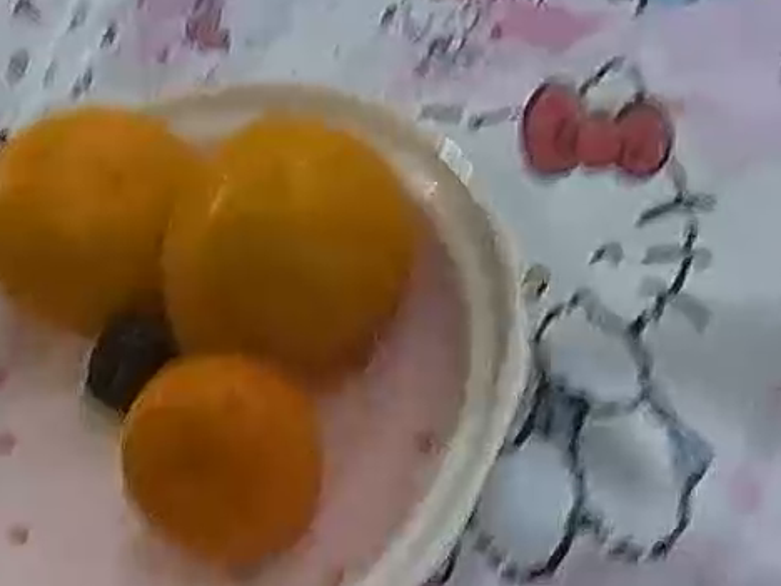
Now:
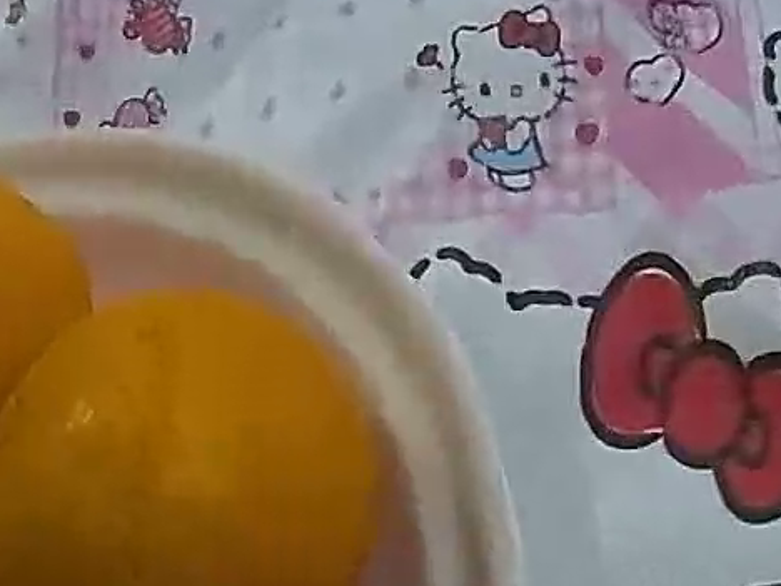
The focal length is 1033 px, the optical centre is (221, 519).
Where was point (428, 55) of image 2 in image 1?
[390, 14]
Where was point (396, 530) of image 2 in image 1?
[432, 233]
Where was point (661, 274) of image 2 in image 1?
[557, 89]
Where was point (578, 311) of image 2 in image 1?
[512, 119]
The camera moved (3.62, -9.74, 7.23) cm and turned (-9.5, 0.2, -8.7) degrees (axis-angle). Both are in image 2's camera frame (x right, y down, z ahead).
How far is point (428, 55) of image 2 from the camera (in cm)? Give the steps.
Match in image 1: (390, 14)
Lens distortion: too large to triangulate
Depth: about 17.8 cm
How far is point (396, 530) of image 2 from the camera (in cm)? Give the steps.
Match in image 1: (432, 233)
Lens distortion: too large to triangulate
Depth: about 14.6 cm
